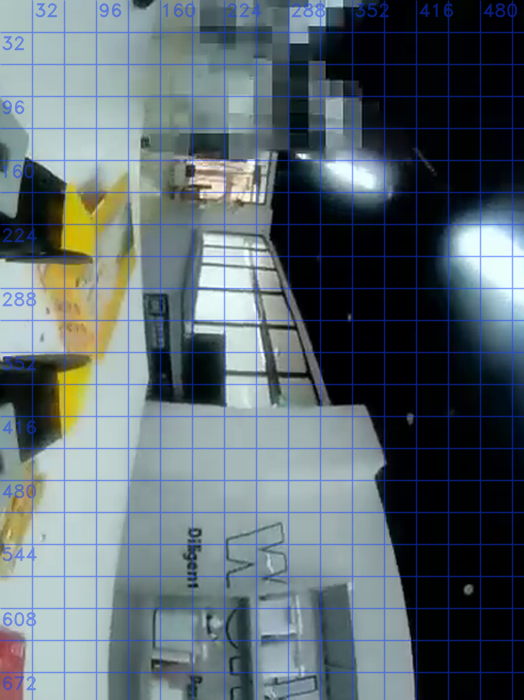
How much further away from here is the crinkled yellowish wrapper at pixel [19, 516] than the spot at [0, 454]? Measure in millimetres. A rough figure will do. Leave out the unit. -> 169
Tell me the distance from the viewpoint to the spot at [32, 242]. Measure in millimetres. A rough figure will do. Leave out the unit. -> 63
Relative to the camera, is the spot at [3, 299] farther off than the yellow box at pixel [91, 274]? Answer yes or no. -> no
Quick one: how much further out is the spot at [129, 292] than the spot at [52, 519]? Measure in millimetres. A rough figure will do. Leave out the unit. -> 438
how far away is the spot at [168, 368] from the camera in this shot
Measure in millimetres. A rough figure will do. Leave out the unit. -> 2647
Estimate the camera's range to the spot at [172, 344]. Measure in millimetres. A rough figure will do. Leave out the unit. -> 2526
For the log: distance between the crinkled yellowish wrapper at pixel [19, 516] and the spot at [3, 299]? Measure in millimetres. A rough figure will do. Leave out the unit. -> 237
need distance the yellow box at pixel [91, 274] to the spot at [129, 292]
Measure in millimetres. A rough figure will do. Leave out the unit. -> 412
